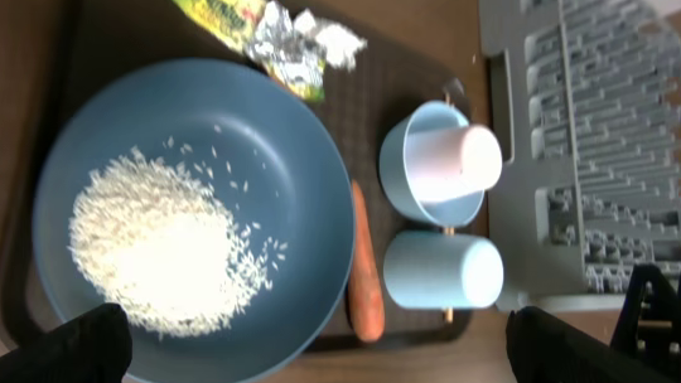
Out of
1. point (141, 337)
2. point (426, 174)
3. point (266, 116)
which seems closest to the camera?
point (141, 337)

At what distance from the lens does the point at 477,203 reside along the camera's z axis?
403mm

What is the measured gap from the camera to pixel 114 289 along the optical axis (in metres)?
0.240

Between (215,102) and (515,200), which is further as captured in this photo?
(515,200)

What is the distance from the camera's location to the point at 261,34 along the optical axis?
1.042 ft

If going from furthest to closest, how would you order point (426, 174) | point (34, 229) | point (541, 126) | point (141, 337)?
1. point (541, 126)
2. point (426, 174)
3. point (141, 337)
4. point (34, 229)

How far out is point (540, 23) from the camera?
49.0 centimetres

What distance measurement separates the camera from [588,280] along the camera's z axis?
440 millimetres

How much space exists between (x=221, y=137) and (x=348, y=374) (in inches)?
8.71

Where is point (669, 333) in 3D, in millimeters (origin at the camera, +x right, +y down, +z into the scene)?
(247, 107, 322)

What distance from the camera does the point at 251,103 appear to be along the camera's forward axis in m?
0.292

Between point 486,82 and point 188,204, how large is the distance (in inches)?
16.68

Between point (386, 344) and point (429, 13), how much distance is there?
14.78 inches

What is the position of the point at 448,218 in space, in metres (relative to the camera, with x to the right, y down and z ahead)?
(0.100, 0.025, 0.391)

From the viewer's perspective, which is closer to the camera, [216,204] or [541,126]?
[216,204]

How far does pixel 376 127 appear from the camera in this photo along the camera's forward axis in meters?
0.407

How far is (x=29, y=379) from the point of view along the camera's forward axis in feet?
0.210

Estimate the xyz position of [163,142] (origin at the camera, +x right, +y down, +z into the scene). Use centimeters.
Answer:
(-12.3, -3.4, 27.6)

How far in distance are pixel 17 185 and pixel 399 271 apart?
0.290 metres

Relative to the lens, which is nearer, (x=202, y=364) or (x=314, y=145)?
(x=202, y=364)

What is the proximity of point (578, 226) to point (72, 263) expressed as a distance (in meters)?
0.455

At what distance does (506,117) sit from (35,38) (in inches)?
18.87

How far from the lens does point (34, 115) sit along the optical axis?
23.4 cm
